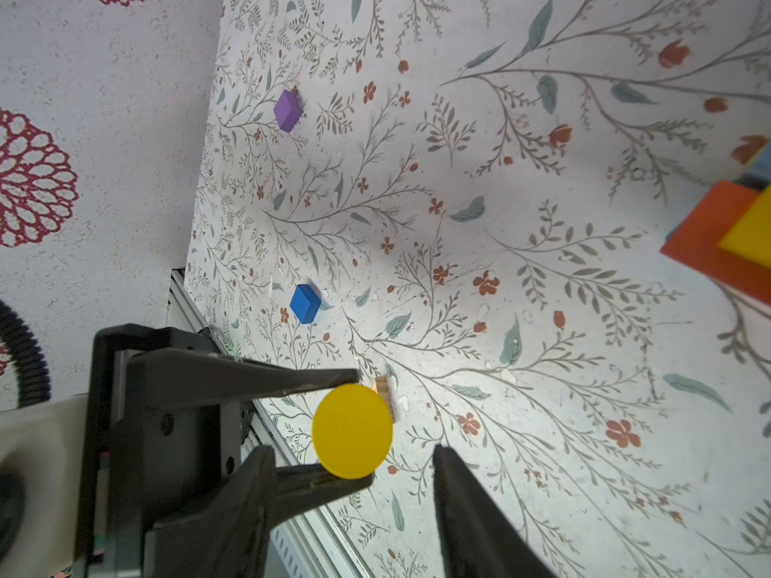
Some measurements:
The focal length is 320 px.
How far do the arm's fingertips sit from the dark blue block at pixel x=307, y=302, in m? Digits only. 0.259
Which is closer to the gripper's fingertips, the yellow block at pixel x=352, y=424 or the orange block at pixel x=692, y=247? yellow block
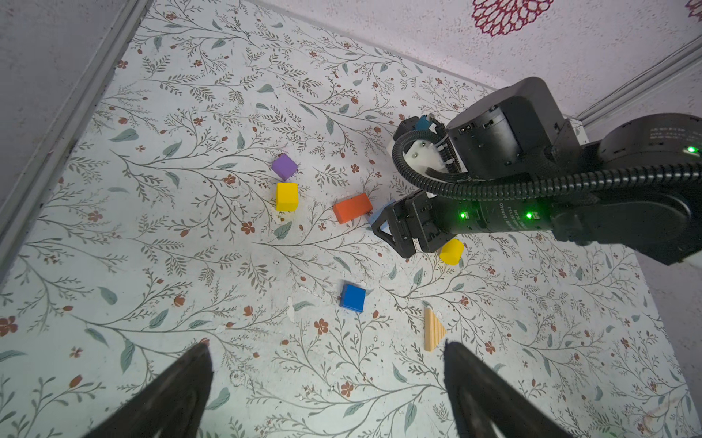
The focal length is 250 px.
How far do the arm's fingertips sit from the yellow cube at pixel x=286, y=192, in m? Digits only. 0.280
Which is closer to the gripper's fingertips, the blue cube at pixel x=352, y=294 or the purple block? blue cube
